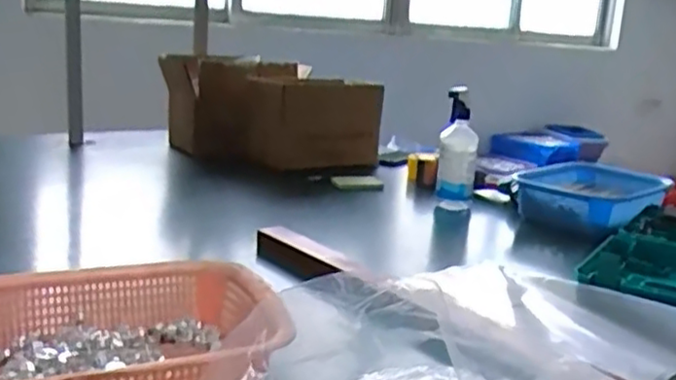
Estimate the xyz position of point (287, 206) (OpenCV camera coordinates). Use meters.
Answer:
(-0.095, 0.031, 1.286)

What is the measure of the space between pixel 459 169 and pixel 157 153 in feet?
2.546

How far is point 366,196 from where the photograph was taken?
1.343 meters

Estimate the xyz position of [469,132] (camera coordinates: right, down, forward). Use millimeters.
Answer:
(223, -98, 1165)

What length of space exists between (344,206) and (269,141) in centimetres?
25.2

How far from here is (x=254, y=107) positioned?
4.399 feet

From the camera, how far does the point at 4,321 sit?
61.9cm

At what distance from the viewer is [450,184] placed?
119.8 cm

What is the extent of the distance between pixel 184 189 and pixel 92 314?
0.661 m

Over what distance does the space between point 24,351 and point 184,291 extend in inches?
5.72

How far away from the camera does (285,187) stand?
1337 mm

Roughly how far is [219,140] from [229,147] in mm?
34

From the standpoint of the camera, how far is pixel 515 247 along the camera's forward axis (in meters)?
1.178

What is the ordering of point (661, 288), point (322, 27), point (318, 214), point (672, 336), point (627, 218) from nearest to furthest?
point (672, 336)
point (661, 288)
point (627, 218)
point (318, 214)
point (322, 27)

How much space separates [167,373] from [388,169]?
1.105m

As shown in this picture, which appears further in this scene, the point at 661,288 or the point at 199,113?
the point at 199,113

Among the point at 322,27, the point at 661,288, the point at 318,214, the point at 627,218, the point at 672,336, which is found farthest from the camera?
the point at 322,27

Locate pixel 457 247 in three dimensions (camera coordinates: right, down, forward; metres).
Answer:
(0.217, 0.104, 1.243)

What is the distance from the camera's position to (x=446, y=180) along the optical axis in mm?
1195

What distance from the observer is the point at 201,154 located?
5.243 ft

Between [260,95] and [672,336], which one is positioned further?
[260,95]

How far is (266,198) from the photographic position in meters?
1.282
